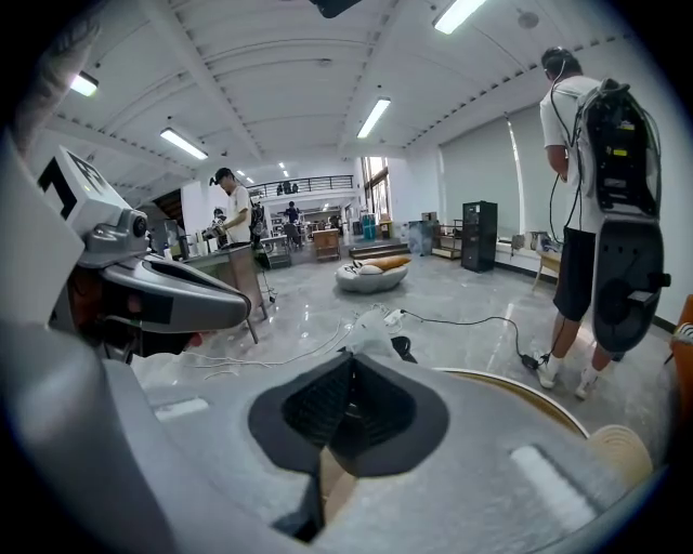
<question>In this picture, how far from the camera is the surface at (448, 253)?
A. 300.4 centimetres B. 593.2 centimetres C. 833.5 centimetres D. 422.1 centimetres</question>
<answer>A</answer>
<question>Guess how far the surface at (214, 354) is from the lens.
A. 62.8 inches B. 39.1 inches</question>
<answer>B</answer>
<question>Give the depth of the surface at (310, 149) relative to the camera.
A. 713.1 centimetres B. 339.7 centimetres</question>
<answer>B</answer>
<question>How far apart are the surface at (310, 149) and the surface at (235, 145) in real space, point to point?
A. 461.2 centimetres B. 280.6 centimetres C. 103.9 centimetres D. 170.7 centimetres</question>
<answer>D</answer>
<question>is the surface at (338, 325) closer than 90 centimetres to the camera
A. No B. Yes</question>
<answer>A</answer>
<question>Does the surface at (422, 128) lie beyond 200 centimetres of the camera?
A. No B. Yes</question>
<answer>B</answer>
